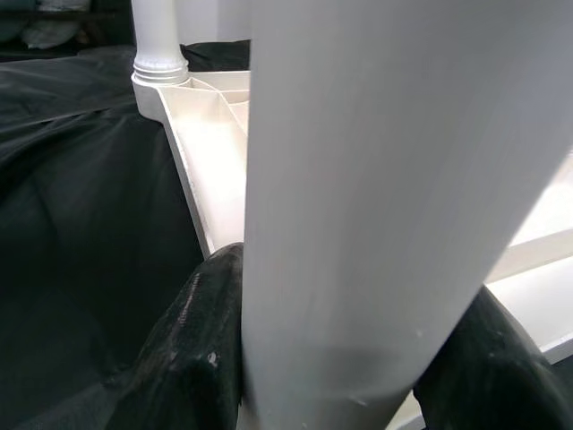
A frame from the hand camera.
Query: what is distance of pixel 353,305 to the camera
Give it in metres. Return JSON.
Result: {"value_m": 0.053}
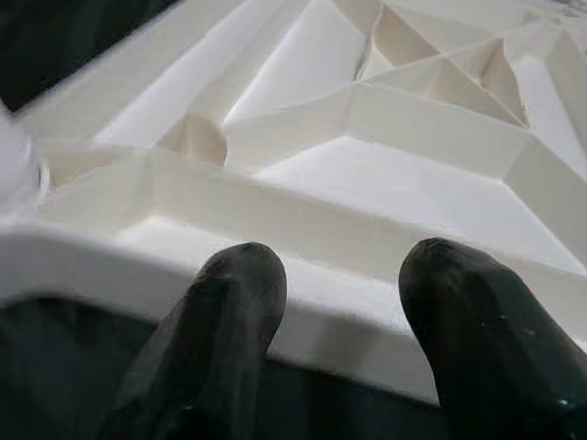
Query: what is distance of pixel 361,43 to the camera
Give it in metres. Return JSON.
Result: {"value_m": 0.290}
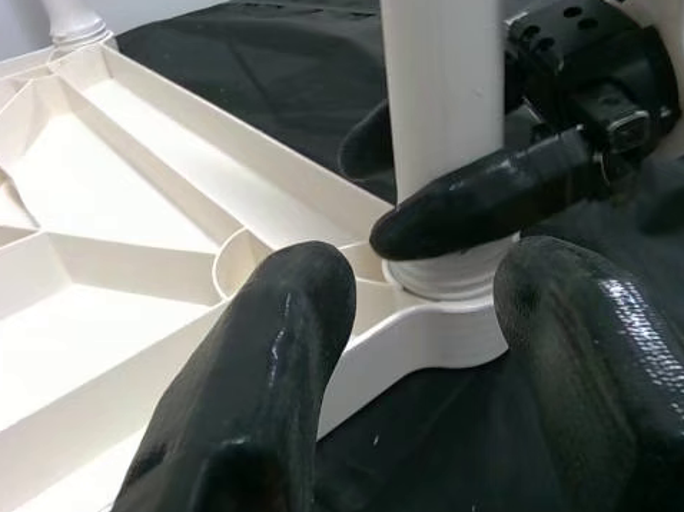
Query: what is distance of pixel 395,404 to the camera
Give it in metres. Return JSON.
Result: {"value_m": 0.190}
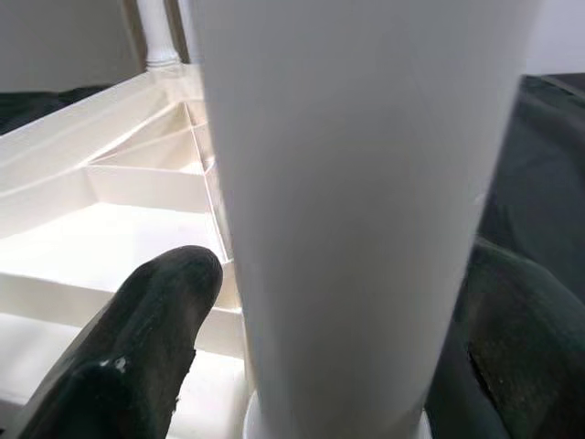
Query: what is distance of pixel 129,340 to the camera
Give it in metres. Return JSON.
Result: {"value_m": 0.060}
